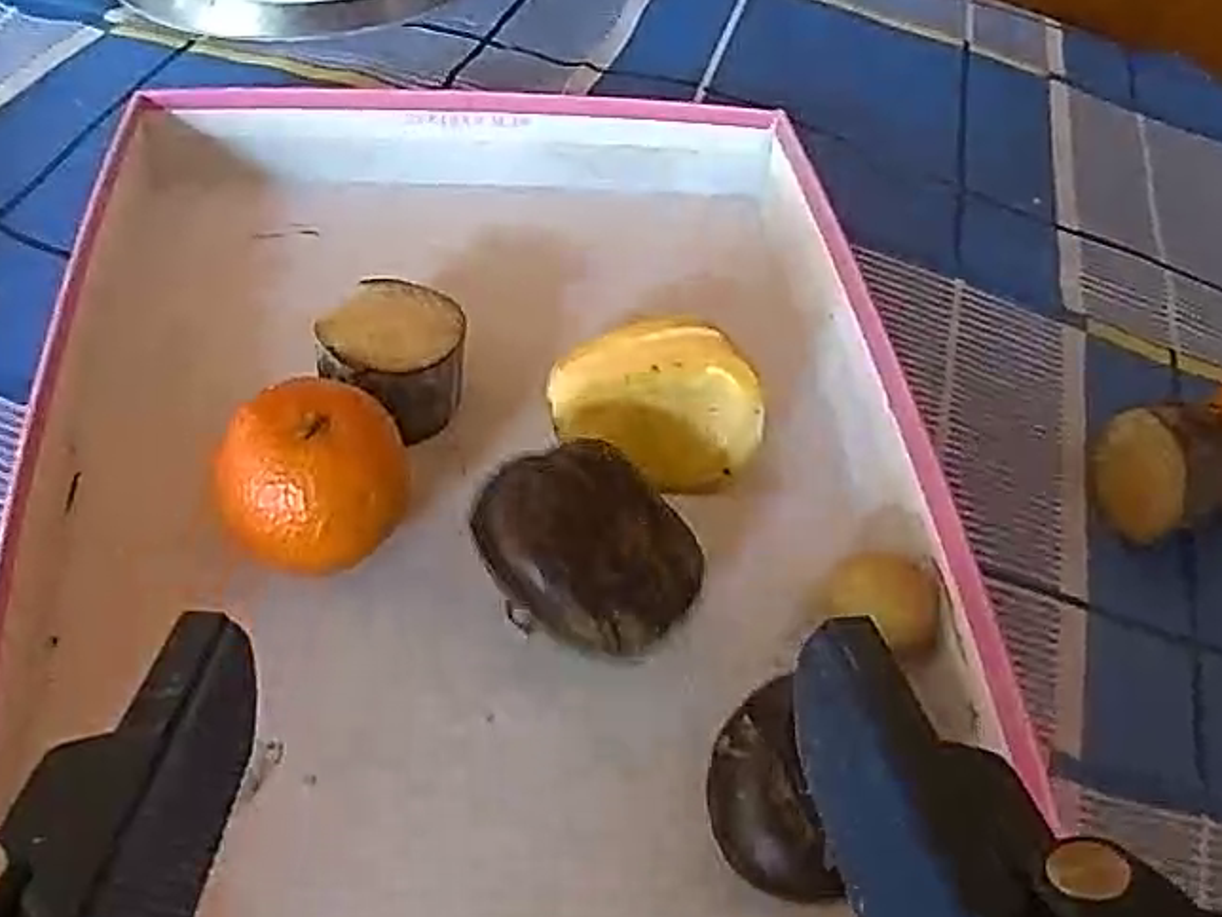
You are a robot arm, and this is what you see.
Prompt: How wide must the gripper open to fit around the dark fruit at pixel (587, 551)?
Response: roughly 0.045 m

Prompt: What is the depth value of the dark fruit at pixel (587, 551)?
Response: roughly 0.217 m

